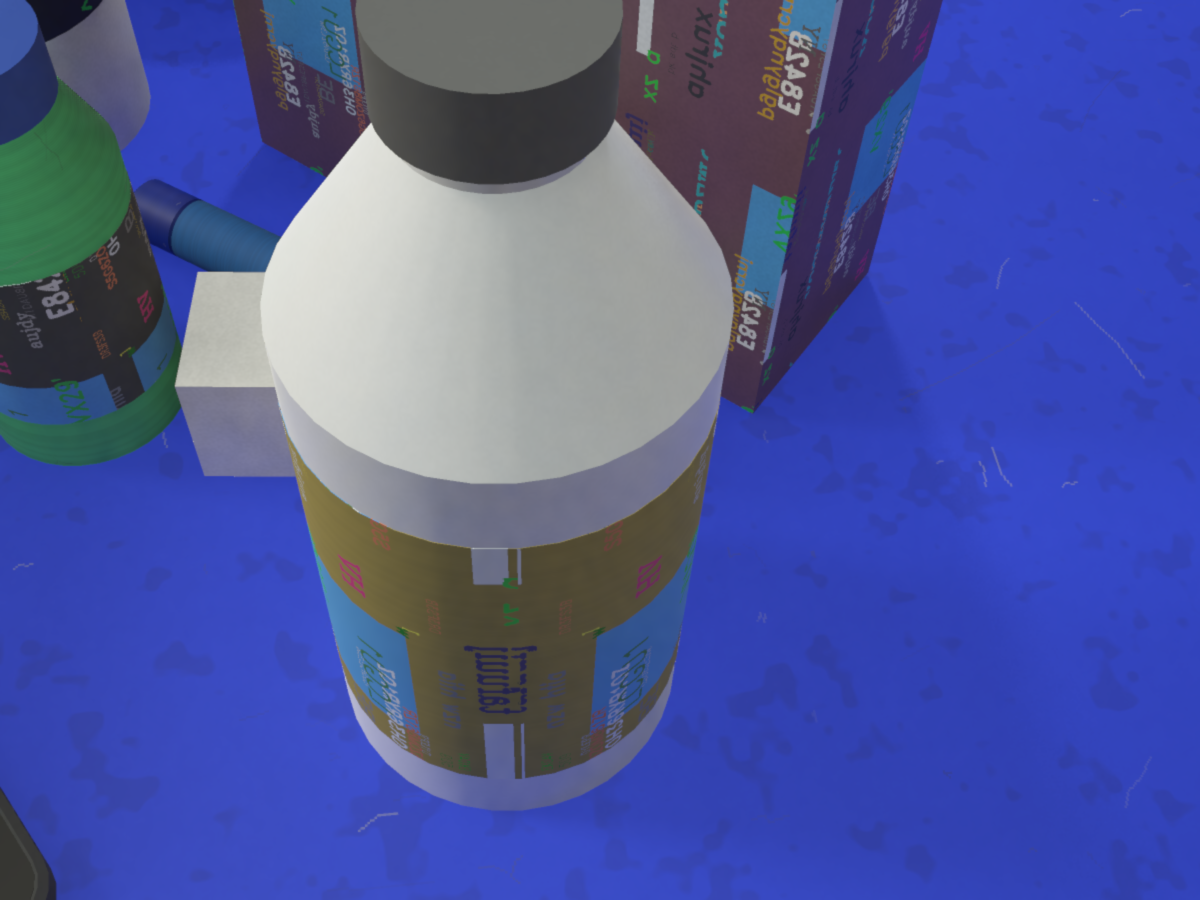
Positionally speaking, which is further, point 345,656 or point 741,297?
point 741,297

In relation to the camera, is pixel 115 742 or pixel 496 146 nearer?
pixel 496 146

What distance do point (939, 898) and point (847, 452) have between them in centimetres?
10.1

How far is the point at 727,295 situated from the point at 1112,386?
0.556ft

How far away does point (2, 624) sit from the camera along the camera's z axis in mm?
283

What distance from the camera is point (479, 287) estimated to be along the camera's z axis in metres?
0.168

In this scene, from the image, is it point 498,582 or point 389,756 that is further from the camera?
point 389,756

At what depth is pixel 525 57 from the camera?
15.3 cm

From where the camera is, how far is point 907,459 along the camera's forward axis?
12.43 inches

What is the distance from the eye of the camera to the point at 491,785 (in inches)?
10.02

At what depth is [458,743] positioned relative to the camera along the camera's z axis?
0.242m

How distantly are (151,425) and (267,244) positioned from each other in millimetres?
51

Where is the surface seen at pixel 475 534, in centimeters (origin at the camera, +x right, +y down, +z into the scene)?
(-1.6, 1.1, 18.7)

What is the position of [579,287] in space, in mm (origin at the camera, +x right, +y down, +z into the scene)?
(-2, -20, 171)

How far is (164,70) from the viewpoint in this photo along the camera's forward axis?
38.4 centimetres

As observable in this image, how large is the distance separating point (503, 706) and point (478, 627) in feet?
0.087

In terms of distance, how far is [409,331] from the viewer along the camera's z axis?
0.172m

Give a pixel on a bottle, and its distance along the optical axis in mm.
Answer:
(500, 399), 173 mm
